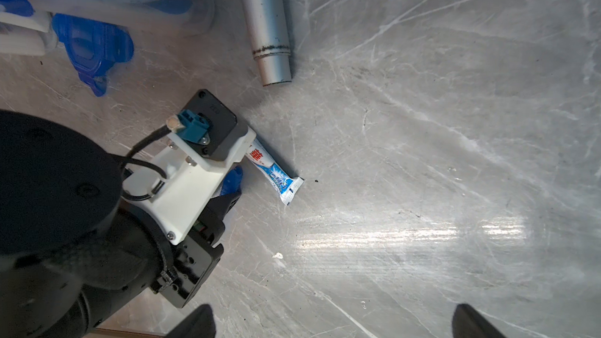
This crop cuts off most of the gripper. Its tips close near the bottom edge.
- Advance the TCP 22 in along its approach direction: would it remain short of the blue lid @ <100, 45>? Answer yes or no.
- No.
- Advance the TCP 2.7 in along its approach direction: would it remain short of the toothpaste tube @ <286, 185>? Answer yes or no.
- Yes.
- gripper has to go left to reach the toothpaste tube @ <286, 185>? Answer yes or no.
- Yes.
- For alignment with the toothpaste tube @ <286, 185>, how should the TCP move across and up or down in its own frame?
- Left by 1.8 in, then down by 1.3 in.
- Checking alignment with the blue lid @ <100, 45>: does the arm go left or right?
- Left.
